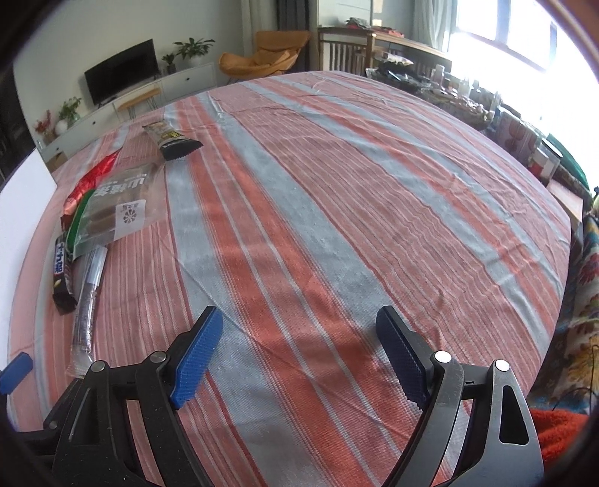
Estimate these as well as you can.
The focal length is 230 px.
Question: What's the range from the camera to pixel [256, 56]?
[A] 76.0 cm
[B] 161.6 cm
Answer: [B]

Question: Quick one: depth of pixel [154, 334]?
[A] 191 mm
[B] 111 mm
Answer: [B]

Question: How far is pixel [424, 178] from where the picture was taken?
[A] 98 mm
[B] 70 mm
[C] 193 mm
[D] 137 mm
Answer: [C]

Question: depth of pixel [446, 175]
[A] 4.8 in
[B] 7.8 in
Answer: [B]

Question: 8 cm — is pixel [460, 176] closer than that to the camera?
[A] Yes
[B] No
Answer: [B]

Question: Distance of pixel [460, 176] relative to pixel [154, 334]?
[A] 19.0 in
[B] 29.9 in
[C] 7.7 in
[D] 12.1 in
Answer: [D]

